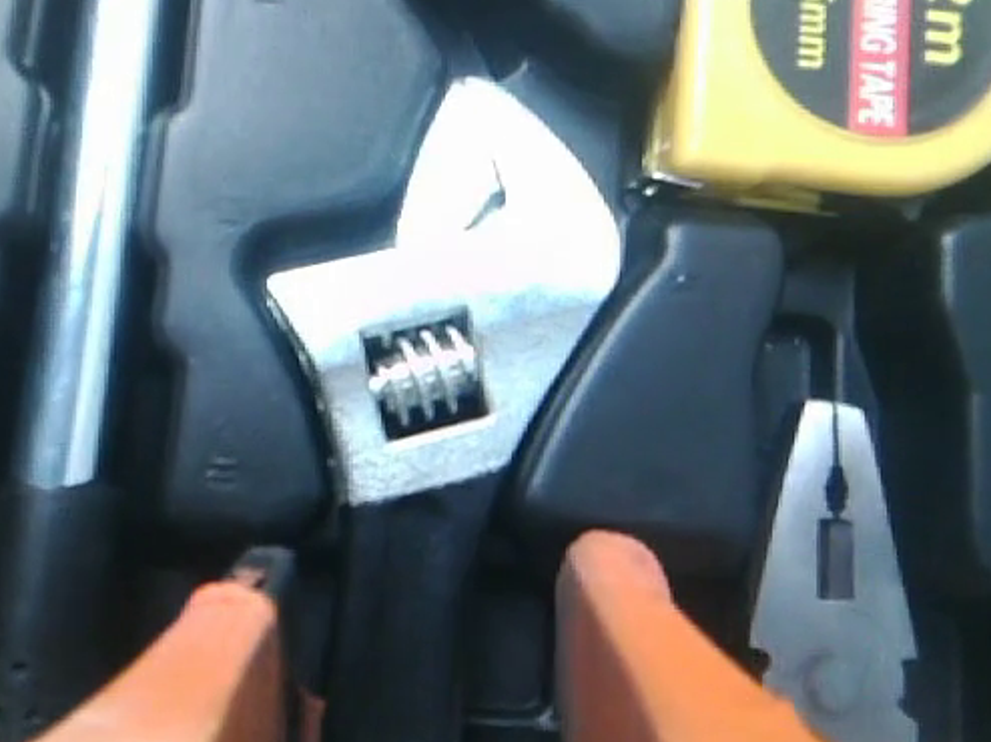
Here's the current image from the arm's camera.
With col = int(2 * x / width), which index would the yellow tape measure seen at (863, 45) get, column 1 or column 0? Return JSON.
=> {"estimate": "column 1"}
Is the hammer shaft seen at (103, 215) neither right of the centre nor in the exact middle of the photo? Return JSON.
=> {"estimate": "yes"}
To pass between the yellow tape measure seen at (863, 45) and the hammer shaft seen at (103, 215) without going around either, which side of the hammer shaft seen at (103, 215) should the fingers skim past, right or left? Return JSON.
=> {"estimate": "right"}
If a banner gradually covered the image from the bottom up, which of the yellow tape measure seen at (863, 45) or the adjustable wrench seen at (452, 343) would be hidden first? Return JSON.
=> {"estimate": "the adjustable wrench"}
